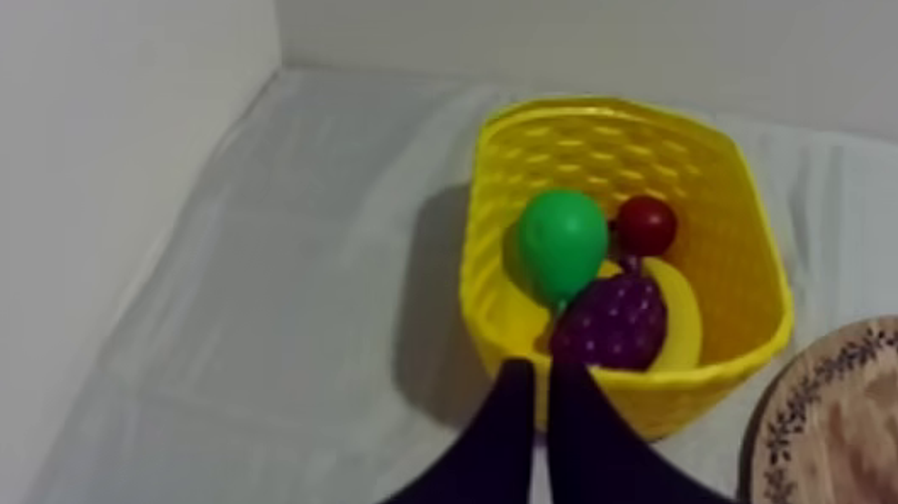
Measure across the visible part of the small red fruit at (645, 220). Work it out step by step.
Real span: about 4.6 cm
Opposite edges: (645, 196), (645, 255)
Span in pixels = 255 - 196 = 59 px
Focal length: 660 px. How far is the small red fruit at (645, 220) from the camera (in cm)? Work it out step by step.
Distance = focal length * real span / span in pixels = 660 * 4.6 / 59 = 51.5 cm
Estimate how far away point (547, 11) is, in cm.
64.7
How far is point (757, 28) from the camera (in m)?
0.617
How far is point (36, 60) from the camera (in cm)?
33.7
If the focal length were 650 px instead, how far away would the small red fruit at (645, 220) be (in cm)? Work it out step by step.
Distance = focal length * real span / span in pixels = 650 * 4.6 / 59 = 50.7 cm
